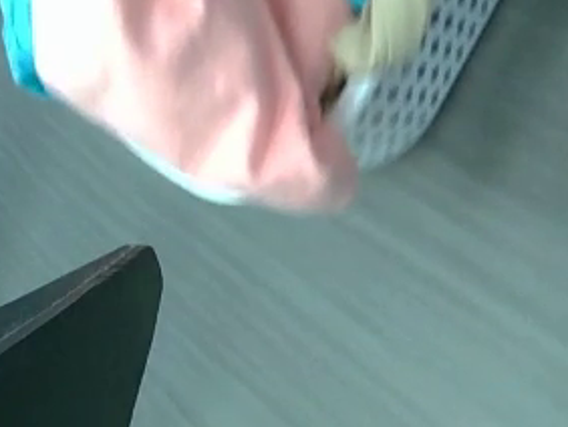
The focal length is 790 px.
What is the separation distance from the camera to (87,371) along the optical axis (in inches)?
4.83

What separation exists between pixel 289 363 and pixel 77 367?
29.2 centimetres

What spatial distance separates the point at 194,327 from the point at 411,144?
17.7cm

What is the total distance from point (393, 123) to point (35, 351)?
23.3 cm

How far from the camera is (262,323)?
421 millimetres

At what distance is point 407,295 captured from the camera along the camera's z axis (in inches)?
14.12

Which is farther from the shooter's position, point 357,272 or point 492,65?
point 357,272

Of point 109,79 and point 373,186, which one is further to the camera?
point 373,186

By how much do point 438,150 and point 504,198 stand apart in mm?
42

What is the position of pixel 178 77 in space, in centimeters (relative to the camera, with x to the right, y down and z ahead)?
(-3.2, -4.2, 25.0)

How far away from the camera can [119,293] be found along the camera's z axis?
13.5 centimetres

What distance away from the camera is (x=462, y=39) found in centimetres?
32.1

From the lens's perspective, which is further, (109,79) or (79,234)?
(79,234)

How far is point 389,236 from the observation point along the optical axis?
0.37m

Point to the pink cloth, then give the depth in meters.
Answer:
(180,33), 0.244 meters

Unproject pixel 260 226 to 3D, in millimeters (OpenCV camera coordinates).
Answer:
(-11, 7, 428)

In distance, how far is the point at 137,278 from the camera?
144 mm

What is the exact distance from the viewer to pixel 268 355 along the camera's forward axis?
0.41 meters
